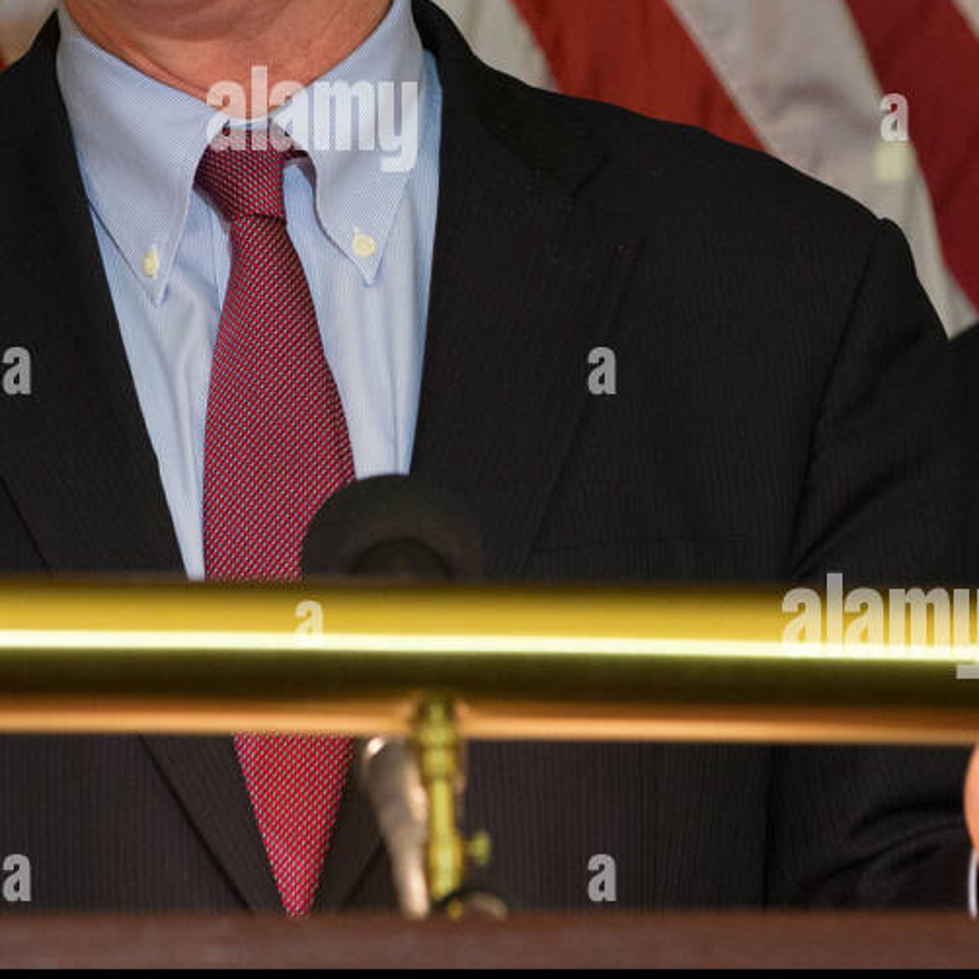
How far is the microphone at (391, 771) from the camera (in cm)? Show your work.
Opposite edges: (391, 475), (410, 918)
Physical size across the view: about 19.1 cm
Apparent size = sqrt((410 - 391)^2 + (918 - 475)^2) = 443 px
Focal length: about 3290 px
Depth = focal length * physical size / apparent size = 3290 * 19.1 / 443 = 141.8 cm
